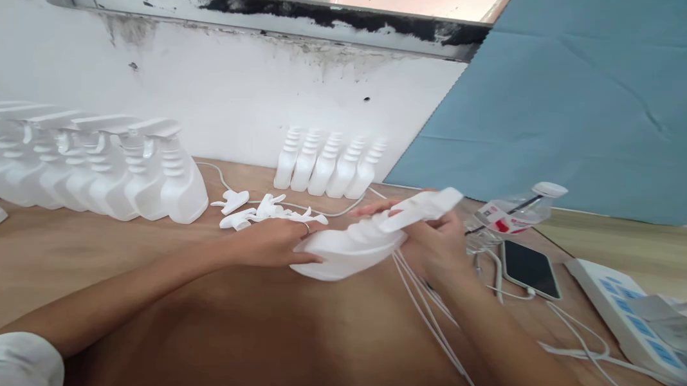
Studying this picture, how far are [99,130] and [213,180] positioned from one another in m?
0.30

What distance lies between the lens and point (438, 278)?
24.5 centimetres

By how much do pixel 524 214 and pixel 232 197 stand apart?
54.1cm

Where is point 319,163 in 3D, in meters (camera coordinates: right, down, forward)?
(-0.058, -0.095, 0.499)

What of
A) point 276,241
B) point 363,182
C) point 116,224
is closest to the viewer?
point 276,241

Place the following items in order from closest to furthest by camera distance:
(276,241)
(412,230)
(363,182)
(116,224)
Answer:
1. (412,230)
2. (276,241)
3. (116,224)
4. (363,182)

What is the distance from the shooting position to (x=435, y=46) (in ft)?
1.53

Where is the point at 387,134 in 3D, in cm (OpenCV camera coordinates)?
(11.2, -20.8, 58.2)

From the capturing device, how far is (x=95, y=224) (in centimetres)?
29.7

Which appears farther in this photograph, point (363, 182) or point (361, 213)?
point (363, 182)

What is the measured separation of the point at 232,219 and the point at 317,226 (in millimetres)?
204

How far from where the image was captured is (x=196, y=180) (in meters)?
0.34

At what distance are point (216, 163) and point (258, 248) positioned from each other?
0.48 m

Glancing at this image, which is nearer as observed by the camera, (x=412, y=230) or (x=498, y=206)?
(x=412, y=230)

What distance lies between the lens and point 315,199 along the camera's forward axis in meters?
0.54

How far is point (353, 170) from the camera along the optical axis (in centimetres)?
52.8

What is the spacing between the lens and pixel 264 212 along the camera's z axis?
0.42 metres

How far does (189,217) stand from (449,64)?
26.25 inches

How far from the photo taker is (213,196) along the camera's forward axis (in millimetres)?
421

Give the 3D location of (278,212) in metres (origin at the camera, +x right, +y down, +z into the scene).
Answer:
(-0.133, 0.055, 0.408)

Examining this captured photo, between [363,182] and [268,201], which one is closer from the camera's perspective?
[268,201]

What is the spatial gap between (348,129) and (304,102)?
15.0 cm

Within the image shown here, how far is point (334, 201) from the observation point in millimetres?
553
